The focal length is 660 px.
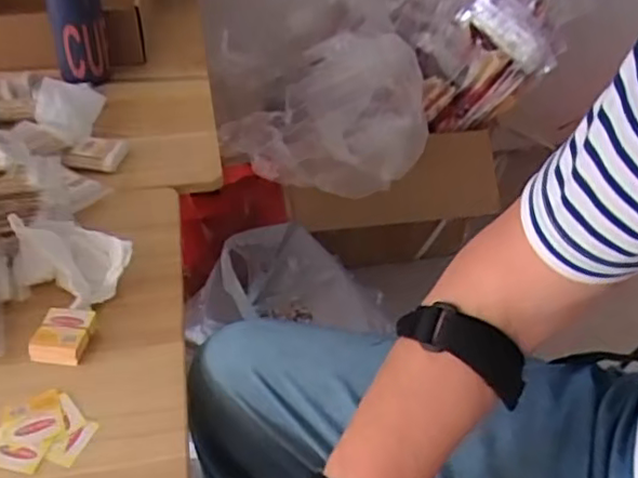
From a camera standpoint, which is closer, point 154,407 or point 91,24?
point 154,407

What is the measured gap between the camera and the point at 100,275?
24.18 inches

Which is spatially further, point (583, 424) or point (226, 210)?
point (226, 210)

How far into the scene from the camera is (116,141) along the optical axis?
796mm

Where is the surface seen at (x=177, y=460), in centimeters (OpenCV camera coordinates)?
(-10.2, 16.0, 48.1)

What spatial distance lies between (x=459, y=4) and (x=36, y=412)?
1055 mm

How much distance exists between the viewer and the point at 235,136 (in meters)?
1.10

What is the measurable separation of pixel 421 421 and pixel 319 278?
0.70 meters

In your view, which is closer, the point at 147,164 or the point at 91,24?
the point at 147,164

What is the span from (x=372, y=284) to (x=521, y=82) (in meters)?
0.47

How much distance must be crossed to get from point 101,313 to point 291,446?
0.20 metres

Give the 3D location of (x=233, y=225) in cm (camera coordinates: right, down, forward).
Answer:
(-15.8, -2.5, 122.4)

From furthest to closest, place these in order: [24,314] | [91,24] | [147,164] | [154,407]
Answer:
[91,24] > [147,164] > [24,314] > [154,407]

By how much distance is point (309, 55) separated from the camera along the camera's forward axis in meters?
1.14

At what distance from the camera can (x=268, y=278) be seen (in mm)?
1052

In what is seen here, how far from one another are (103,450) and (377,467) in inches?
9.10

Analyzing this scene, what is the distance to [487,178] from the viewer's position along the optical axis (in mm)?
1245

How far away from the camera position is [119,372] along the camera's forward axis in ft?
1.78

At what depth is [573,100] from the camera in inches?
52.82

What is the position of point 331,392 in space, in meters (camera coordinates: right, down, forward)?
(0.010, 0.120, 0.521)

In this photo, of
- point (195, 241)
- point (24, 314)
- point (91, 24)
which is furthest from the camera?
point (195, 241)

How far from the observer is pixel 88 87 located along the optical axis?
88.5 centimetres

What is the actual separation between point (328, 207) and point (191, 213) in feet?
0.79
